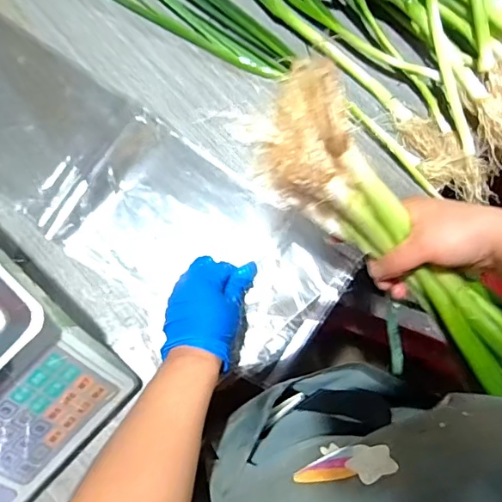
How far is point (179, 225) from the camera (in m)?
0.53
